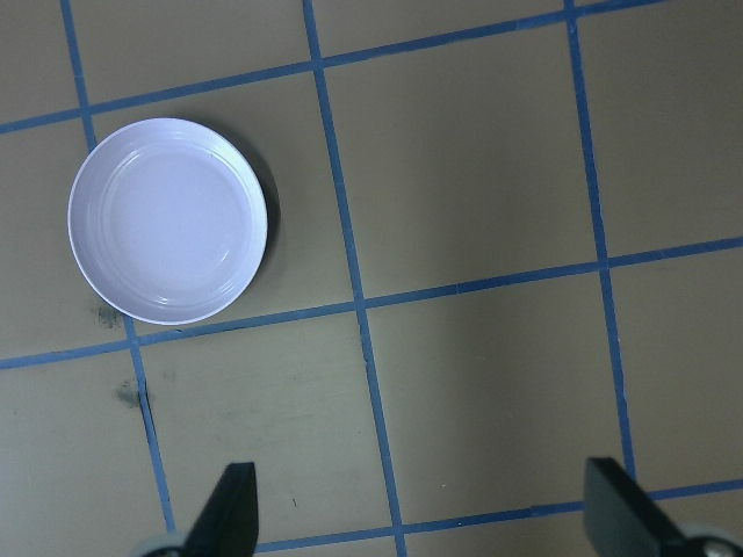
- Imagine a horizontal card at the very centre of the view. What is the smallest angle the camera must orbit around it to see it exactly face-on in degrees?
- about 7°
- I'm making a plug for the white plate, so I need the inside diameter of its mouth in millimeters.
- about 187 mm
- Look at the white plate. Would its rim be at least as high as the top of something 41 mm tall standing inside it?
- no
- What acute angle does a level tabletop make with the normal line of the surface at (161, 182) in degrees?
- about 88°
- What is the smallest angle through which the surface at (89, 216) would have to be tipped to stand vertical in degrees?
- about 54°
